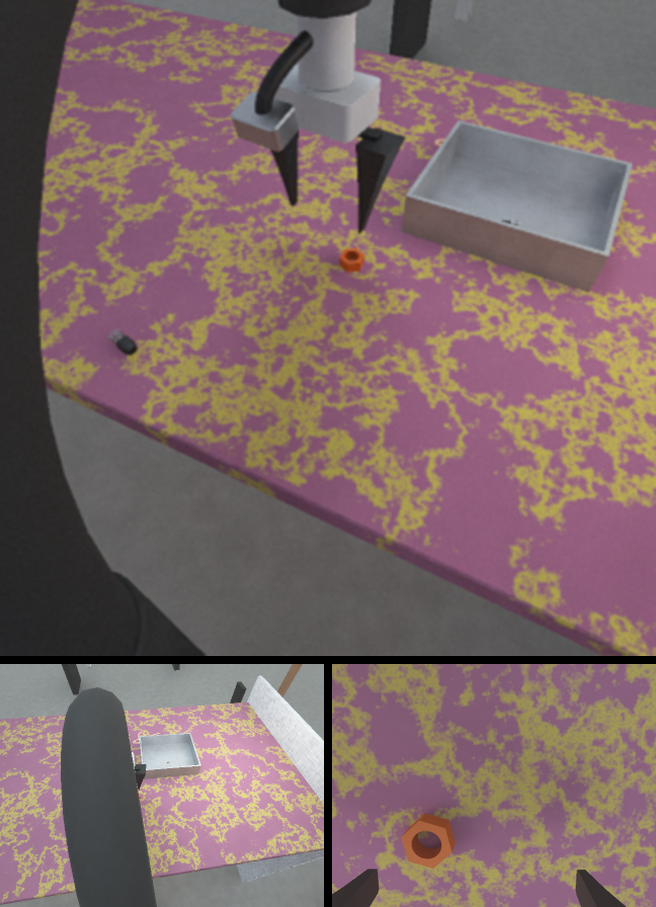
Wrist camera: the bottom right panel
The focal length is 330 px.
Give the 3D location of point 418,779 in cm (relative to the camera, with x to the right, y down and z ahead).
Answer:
(-4.4, -0.3, 19.3)

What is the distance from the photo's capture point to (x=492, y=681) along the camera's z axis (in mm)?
179

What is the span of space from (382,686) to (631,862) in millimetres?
177

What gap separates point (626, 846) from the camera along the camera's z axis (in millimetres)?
199

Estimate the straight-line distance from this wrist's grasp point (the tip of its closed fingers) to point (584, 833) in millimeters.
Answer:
83

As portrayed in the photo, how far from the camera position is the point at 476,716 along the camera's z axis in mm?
183

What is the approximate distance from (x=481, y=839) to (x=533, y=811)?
0.035 meters

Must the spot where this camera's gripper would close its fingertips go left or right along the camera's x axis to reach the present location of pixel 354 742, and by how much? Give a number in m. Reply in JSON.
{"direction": "left", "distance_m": 0.071}

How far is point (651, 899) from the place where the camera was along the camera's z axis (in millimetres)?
207

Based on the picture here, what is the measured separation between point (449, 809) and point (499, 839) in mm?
35

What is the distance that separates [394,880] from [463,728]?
0.340 feet

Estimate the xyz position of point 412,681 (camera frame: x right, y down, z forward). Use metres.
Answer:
(-0.044, -0.056, 0.180)

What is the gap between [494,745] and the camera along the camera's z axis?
0.613ft

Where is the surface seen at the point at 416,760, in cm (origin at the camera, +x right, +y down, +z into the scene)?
(-4.4, -1.4, 19.0)

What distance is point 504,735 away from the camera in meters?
0.185

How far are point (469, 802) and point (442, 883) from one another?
0.056m

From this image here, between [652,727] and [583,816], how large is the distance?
0.063 meters

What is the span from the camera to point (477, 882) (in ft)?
0.679

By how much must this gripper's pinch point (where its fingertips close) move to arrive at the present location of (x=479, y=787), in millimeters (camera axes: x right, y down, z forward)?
(-1, -39, 49)

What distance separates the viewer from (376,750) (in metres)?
0.189

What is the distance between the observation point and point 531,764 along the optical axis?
0.189m
